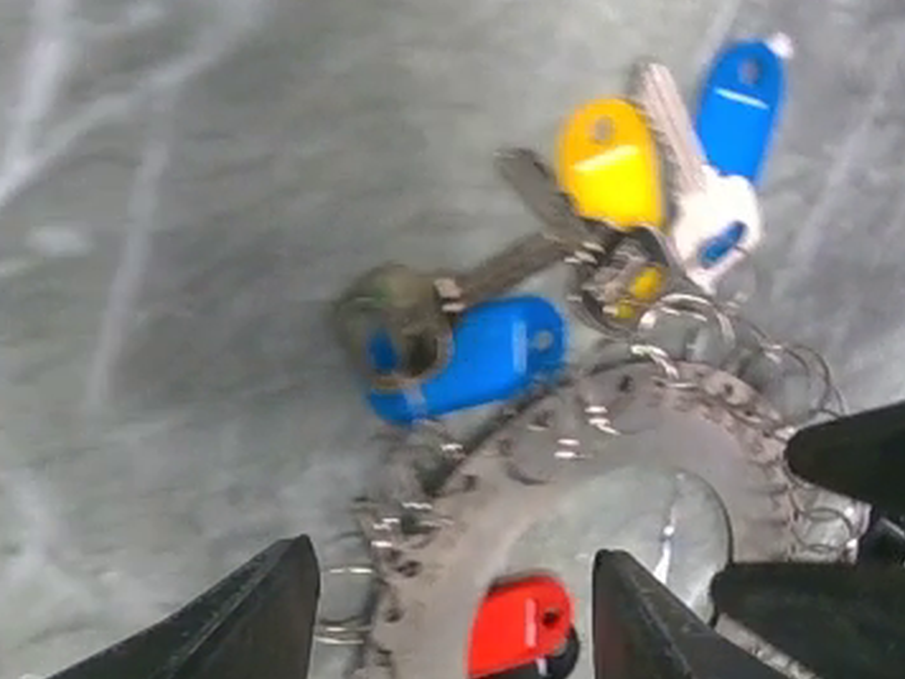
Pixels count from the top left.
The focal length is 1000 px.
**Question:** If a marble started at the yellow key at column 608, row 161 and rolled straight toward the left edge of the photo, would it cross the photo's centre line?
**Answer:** yes

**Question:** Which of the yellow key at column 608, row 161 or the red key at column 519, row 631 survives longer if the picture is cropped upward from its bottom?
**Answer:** the yellow key

